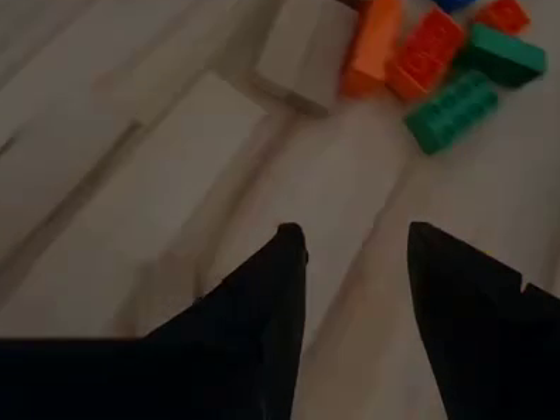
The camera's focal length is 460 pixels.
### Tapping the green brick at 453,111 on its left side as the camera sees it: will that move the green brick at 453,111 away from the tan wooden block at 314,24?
Yes.

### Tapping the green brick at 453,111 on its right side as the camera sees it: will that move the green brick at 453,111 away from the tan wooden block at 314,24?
No.

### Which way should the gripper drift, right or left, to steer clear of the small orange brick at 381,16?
Left.

